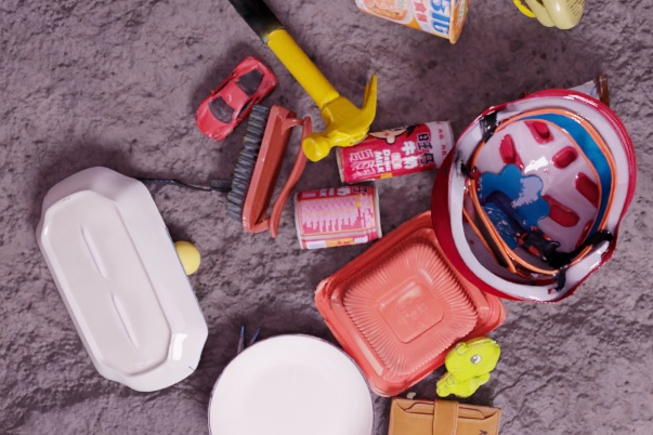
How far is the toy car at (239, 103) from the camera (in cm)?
113.0
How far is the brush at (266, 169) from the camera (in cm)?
112.4
